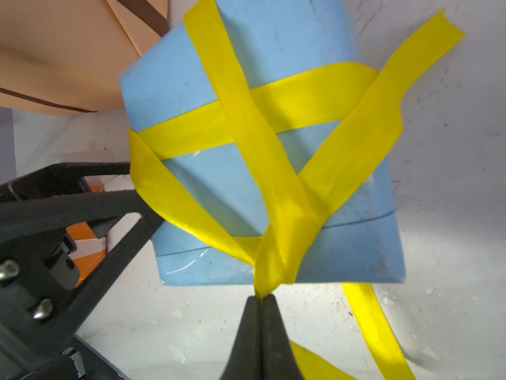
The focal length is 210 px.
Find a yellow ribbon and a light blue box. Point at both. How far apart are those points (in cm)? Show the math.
Yellow ribbon: at (301, 100), depth ≈ 8.4 cm
Light blue box: at (289, 37), depth ≈ 8.4 cm
Offset across the image ≈ 2.4 cm
Depth offset = 8.4 - 8.4 = 0.0 cm
Straight-line distance = √(offset across the image² + depth offset²) = √(2.4² + 0.0²) = 2.4 cm
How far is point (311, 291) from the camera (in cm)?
17.1
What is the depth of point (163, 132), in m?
0.119
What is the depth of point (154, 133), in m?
0.122
